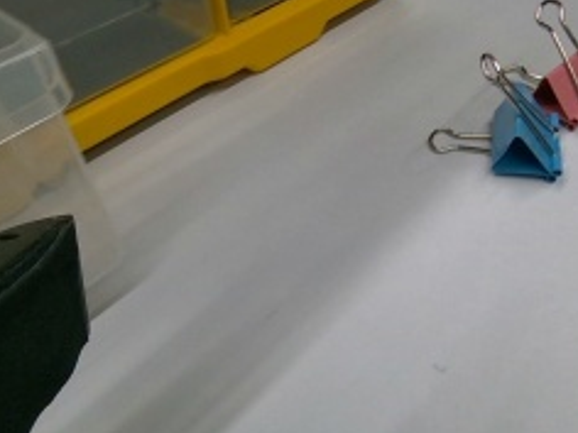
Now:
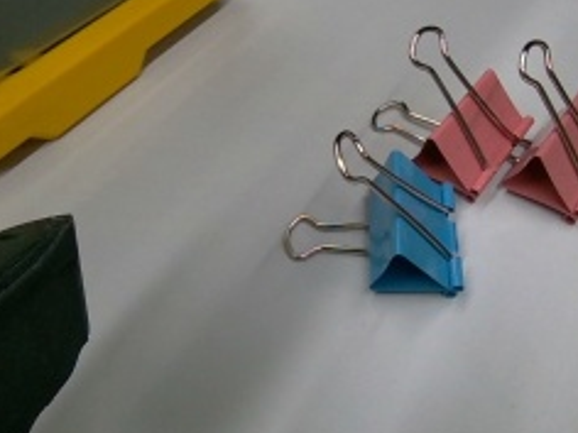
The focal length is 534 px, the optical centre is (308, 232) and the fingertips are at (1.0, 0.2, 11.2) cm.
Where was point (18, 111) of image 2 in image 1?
[245, 44]
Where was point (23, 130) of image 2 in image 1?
[243, 60]
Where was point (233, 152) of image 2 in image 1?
[391, 88]
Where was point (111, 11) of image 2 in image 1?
out of view
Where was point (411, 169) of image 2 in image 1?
[530, 98]
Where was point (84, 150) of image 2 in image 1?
[279, 81]
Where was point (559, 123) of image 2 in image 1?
out of view
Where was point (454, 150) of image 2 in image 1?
[562, 89]
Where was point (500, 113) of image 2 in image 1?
out of view
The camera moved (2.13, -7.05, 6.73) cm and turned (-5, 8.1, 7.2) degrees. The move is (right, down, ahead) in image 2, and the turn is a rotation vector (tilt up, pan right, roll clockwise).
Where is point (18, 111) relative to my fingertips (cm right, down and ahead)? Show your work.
Same point in image 1: (245, 44)
Lens distortion: small
Corrected for the turn = (245, 44) rotated by (5, -8.1, -7.2) degrees = (135, -2)
Shift in x = 135 − 18 = 117 px
Pixels from centre = 135 − 308 = -173 px
Depth = (focal length × move right − pixels from centre × move ahead) ÷ shift = (534 × 2.13 − (-173) × 6.73) ÷ 117 = (1137.42 − (-1164.29)) ÷ 117 = 2301.71 ÷ 117 = 19.7 cm
Right of the camera = (x − centre x) × depth ÷ focal length = (18 − 308) × 19.7 ÷ 534 = -10.7 cm
Down from the camera = (y − centre y) × depth ÷ focal length = (111 − 232) × 19.7 ÷ 534 = -4.5 cm
From the fingertips = (right, down, depth) − fingertips = (-10.7, -4.5, 19.7) − (1.0, 0.2, 11.2) = (-11.7, -4.7, 8.5) cm
Would the fingertips close on that exact spot? no
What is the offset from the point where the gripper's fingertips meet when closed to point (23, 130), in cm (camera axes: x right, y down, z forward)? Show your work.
Same point in image 1: (243, 60)
Lens distortion: small
Corrected for the turn = (243, 60) rotated by (5, -8.1, -7.2) degrees = (135, 16)
Shift in y = 16 − 130 = -114 px
Pixels from centre = 16 − 232 = -216 px
Depth = (focal length × move down − pixels from centre × move ahead) ÷ shift = (534 × (-7.05) − (-216) × 6.73) ÷ (-114) = (-3764.7 − (-1453.68)) ÷ (-114) = -2311.02 ÷ (-114) = 20.3 cm
Right of the camera ≈ -11.0 cm
Down from the camera ≈ -3.9 cm
From the fingertips = (right, down, depth) − fingertips = (-11.0, -3.9, 20.3) − (1.0, 0.2, 11.2) = (-12.0, -4.1, 9.1) cm
Would the fingertips close on that exact spot? no
